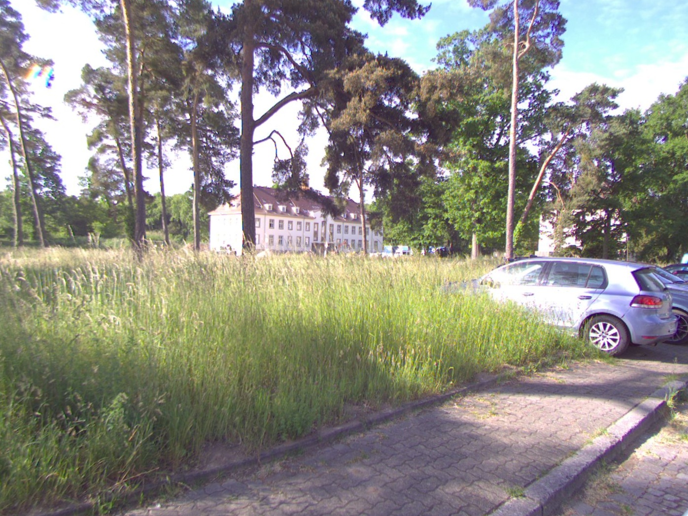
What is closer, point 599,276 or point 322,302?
point 322,302

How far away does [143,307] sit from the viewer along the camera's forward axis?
14.5 ft

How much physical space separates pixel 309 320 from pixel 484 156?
59.2m

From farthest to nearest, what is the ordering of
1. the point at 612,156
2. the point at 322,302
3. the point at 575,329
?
the point at 612,156 → the point at 575,329 → the point at 322,302

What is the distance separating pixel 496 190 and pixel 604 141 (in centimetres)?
1115

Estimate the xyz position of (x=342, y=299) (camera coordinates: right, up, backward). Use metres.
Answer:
(-0.02, -0.48, -5.87)

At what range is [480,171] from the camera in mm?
54351

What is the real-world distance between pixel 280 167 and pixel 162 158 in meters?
40.5

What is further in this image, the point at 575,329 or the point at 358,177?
the point at 358,177

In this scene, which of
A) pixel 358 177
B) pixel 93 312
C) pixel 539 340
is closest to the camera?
pixel 93 312

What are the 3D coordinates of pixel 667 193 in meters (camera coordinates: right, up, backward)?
(43.31, 8.35, -68.40)

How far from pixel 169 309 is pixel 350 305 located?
1958 millimetres

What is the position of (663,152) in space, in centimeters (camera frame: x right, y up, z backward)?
(4285, 1363, -6845)

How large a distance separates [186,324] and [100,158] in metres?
53.8

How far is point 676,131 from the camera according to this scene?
7223cm

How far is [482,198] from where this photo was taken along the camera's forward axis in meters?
55.7

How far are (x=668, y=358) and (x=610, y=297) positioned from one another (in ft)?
3.93

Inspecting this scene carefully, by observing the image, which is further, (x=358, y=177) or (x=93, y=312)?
(x=358, y=177)

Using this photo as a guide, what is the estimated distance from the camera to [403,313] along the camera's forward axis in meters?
5.91

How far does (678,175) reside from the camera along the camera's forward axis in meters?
67.7

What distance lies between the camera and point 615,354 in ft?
25.1

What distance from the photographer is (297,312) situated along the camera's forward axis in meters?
4.55

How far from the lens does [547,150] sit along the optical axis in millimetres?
54849
